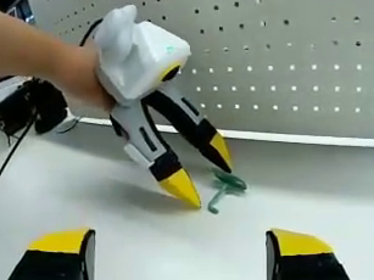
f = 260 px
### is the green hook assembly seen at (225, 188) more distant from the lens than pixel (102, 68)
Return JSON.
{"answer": true}

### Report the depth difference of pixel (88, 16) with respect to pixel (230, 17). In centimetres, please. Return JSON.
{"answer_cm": 10.4}

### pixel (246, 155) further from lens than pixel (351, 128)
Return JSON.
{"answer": true}

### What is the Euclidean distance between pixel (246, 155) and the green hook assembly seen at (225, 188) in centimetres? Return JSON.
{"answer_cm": 6.4}

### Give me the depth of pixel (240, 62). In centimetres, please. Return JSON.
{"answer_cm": 29.2}

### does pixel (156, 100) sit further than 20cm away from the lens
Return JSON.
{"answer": true}

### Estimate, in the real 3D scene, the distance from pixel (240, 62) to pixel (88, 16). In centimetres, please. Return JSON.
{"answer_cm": 26.3}

